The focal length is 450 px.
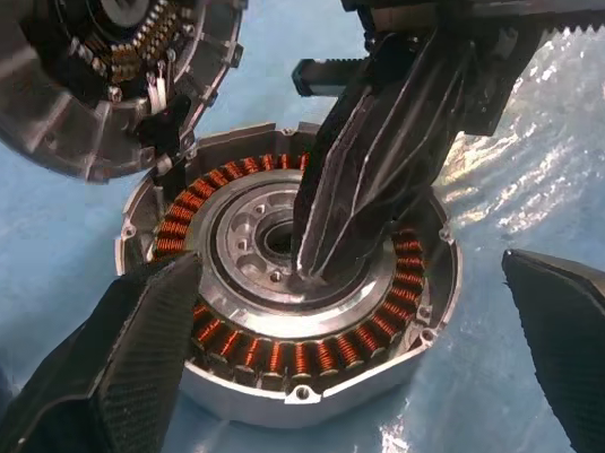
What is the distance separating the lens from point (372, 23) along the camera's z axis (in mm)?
122

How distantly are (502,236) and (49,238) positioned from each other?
0.153m

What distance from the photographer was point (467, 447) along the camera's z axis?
0.112m

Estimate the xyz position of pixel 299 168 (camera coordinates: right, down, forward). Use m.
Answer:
(-0.001, -0.017, 0.132)

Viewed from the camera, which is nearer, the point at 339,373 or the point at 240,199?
the point at 339,373

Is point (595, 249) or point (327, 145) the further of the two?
point (595, 249)

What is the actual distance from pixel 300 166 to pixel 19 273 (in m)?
0.092

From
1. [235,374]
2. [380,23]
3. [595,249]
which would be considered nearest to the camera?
[235,374]

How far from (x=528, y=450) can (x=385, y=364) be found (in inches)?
1.98

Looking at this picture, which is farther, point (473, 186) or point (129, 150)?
point (473, 186)

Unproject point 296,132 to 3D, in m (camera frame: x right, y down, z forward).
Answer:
(-0.002, -0.028, 0.134)

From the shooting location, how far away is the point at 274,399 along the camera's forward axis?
0.087m

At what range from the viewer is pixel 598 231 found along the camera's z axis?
0.523 feet

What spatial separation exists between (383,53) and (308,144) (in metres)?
0.035

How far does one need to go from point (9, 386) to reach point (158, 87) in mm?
86

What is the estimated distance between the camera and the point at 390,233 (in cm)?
11.6

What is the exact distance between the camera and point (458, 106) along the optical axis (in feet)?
0.377

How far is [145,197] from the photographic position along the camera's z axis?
11.6 centimetres

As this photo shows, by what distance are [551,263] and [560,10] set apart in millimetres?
53

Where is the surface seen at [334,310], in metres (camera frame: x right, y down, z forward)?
(0.007, 0.019, 0.103)

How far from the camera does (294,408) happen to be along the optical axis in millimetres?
90

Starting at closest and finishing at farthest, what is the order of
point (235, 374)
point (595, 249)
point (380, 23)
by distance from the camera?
point (235, 374)
point (380, 23)
point (595, 249)

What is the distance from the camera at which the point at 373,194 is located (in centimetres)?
10.5
